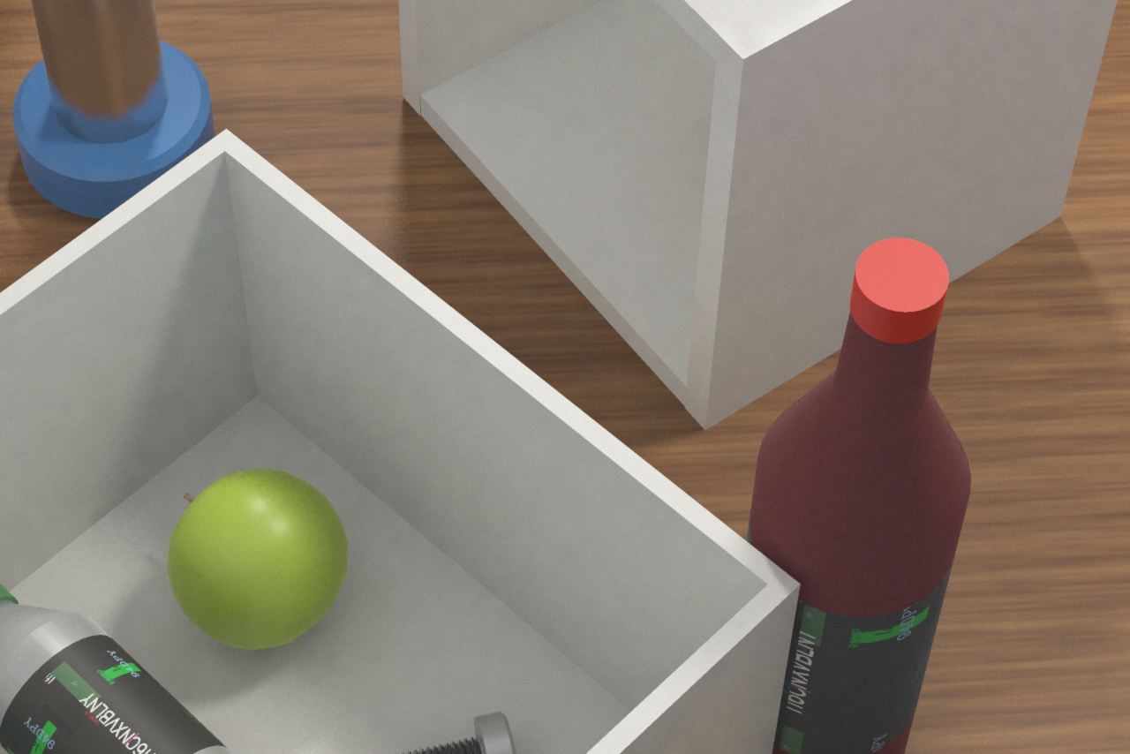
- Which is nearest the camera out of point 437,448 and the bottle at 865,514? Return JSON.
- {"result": "bottle at 865,514"}
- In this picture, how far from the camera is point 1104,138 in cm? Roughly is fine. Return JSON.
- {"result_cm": 129}
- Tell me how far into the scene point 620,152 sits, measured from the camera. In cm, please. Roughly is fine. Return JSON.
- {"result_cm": 126}
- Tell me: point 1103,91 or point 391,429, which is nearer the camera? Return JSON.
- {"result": "point 391,429"}
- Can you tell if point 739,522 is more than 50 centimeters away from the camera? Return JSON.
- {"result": true}
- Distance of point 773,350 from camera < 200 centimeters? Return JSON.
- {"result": true}
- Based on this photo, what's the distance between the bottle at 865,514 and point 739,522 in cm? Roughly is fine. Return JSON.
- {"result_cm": 24}
